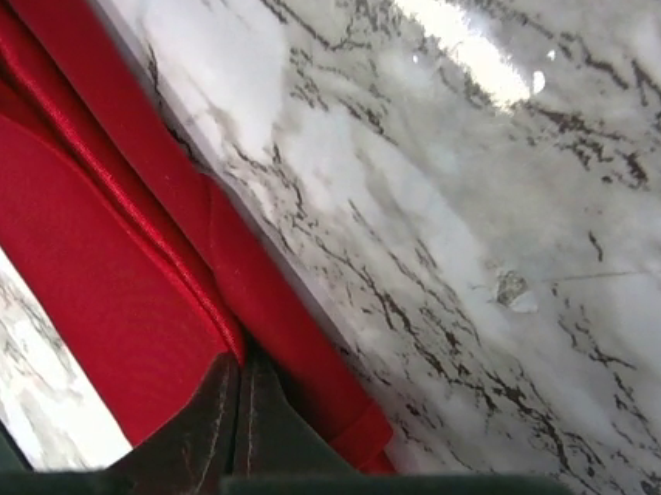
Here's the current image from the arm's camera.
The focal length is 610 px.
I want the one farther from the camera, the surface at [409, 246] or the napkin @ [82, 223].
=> the napkin @ [82, 223]
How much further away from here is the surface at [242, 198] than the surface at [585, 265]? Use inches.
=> about 1.5 in
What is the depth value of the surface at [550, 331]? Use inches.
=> about 4.2 in
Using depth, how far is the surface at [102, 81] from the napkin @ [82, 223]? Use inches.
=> about 1.8 in
